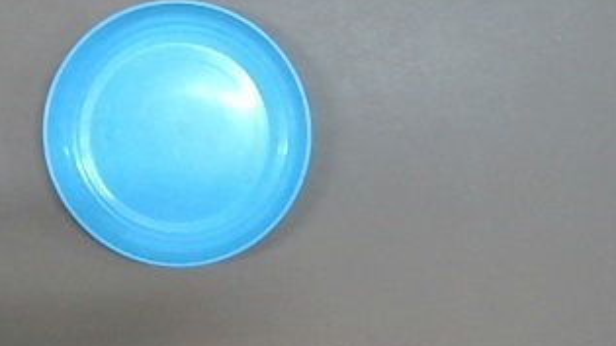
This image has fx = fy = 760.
Q: width of the blue plate at pixel (x=176, y=112)? Use mm.
A: 198 mm
Q: Along the viewing direction, how far away is the blue plate at pixel (x=176, y=112)? Use mm.
A: 575 mm
